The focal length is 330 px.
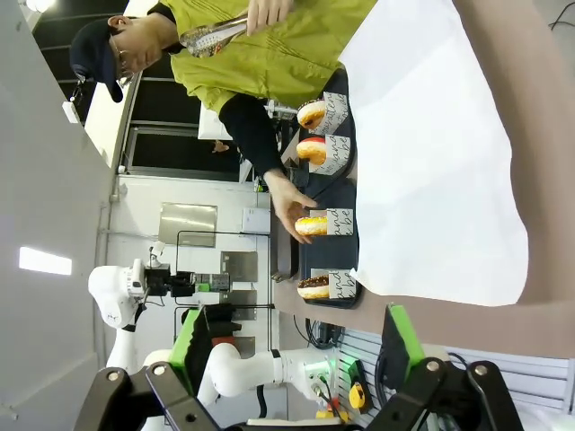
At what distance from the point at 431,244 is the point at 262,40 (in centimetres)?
59.3

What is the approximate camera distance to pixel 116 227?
3.886 m

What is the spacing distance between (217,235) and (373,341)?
3.534 meters

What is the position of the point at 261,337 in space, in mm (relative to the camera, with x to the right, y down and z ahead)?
(-275, 1475, 4167)

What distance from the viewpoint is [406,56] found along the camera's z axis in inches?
15.93

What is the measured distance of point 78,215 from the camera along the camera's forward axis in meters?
2.937

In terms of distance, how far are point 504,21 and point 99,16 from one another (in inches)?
181.81

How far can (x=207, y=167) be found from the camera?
426.0 centimetres

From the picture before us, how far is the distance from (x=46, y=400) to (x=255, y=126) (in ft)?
9.669

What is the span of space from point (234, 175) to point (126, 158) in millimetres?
1512

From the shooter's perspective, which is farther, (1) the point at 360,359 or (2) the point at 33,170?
(2) the point at 33,170

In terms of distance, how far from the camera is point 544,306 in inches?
9.00

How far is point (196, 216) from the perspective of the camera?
162.78 inches

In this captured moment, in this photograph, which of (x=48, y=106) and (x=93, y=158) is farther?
(x=93, y=158)

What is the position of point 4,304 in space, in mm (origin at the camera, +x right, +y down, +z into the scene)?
(-1985, 566, 1682)

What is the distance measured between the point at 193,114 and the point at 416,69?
4.244 meters

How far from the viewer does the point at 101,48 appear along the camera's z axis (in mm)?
566

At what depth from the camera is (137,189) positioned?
13.176ft

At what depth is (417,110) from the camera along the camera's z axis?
401 mm

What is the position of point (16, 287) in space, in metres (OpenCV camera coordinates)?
(-1.998, 0.466, 1.850)

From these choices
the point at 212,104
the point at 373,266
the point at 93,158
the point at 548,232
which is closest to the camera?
the point at 548,232

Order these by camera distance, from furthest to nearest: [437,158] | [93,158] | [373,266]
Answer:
[93,158]
[373,266]
[437,158]
